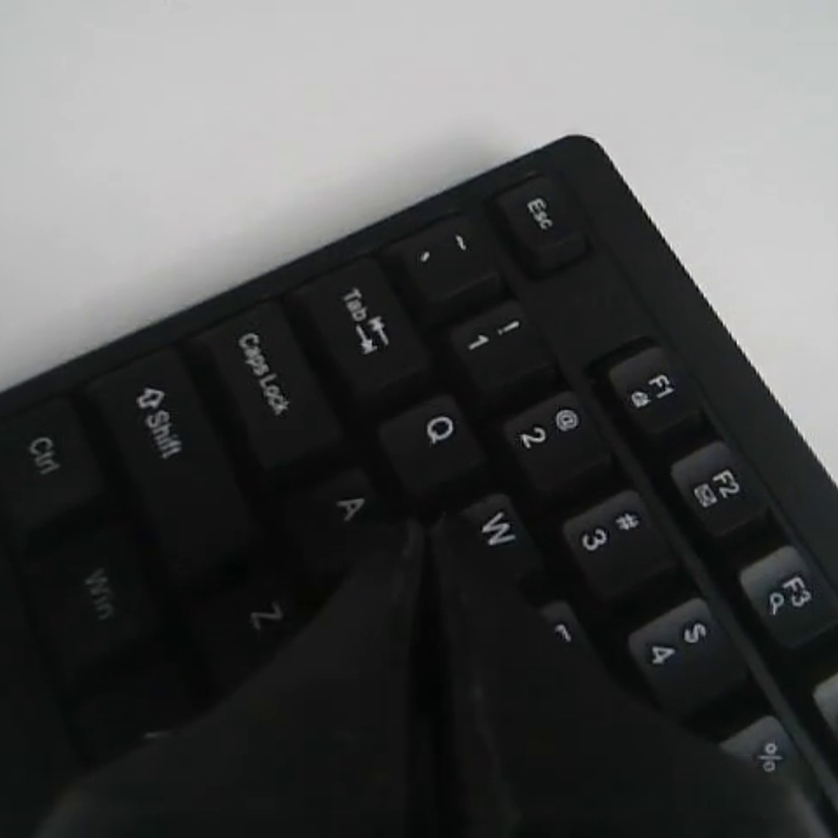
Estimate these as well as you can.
Input: In this image, is the keyboard seen at (503, 358) less than 0.03 metres from the tips of the fingers? Write 1 for yes and 0 for no.
Output: 0
